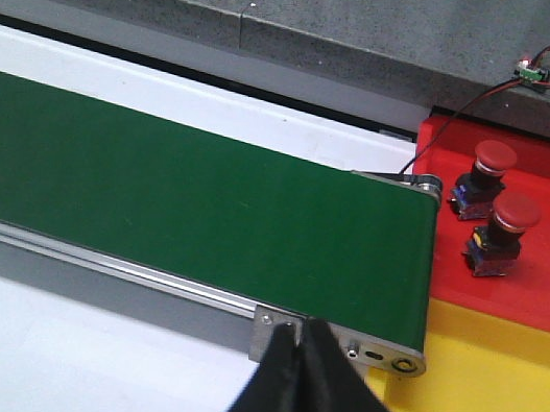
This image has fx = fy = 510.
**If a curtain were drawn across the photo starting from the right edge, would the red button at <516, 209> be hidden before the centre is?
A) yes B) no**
A

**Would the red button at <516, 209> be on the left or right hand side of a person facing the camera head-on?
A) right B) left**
B

